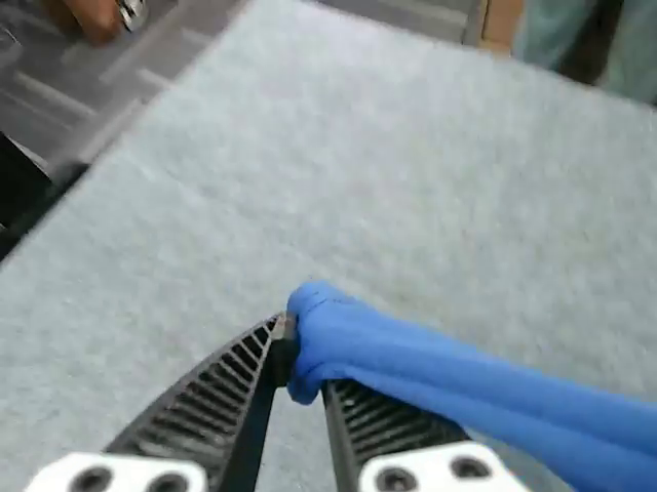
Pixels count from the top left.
> what is distance of the surface at 400,41 to the camera
Use inches.
Roughly 22.3 in.
> What's the distance from my viewpoint to the surface at 295,380? Use inches.
I'd say 4.7 in.
> At what distance from the camera does the surface at 393,282 appear? Use inches.
It's 16.2 in away.
